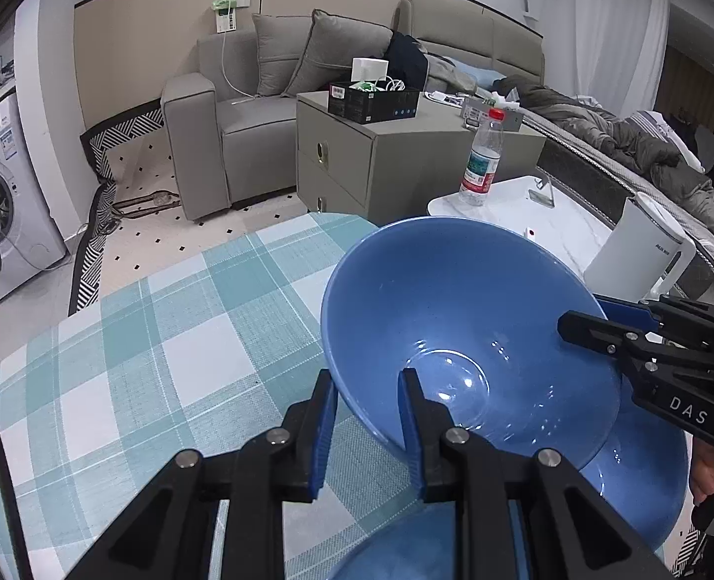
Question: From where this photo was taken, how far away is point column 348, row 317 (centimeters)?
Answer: about 15.3 centimeters

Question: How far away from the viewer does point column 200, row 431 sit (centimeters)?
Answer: about 20.5 centimeters

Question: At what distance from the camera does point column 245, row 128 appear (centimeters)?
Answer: about 91.1 centimeters

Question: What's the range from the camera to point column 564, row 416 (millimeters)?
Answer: about 134 millimeters

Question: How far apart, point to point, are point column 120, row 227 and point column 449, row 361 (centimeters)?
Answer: about 146.0 centimeters

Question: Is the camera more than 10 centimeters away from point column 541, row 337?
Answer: yes

